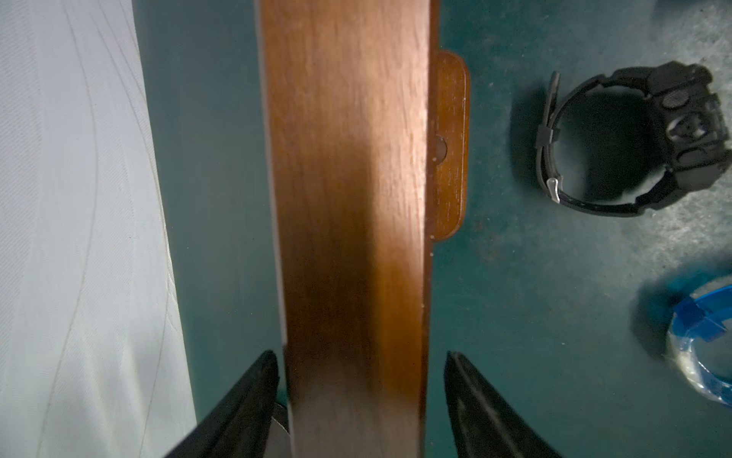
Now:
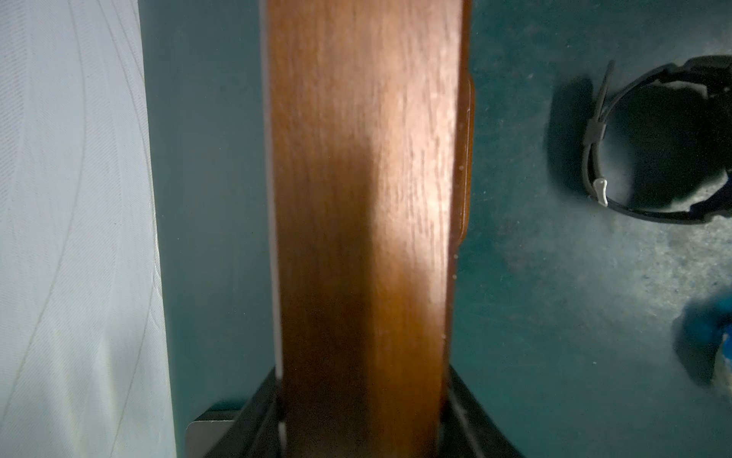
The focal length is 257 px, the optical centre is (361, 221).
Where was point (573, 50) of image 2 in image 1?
[527, 59]
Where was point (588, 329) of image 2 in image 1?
[556, 313]
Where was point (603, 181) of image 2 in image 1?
[554, 180]
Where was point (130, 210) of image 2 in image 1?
[143, 224]
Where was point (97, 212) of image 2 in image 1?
[113, 228]
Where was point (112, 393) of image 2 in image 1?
[138, 391]
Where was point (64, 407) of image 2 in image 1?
[98, 405]
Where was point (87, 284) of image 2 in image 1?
[109, 294]
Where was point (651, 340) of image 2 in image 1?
[611, 320]
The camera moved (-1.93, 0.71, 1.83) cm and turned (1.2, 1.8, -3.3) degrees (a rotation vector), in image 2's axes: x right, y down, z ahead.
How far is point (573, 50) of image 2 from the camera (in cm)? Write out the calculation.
Same point in image 1: (527, 59)
Lens distortion: small, but non-square pixels can throw off triangulation
Depth by eye ~ 15.2 cm
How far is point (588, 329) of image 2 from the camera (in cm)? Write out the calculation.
Same point in image 1: (556, 313)
Lens distortion: small
Without the rotation = (556, 313) rotated by (-1.2, -1.8, 3.3) degrees = (539, 328)
Parallax in x = 539 - 588 = -49 px
Pixels from centre = 539 - 361 = 178 px
Depth = (focal length * move right - pixels from centre * move ahead) / parallax = (257 * (-1.93) - 178 * 1.83) / (-49) = (-496.01 - 325.74) / (-49) = -821.75 / (-49) = 16.8 cm
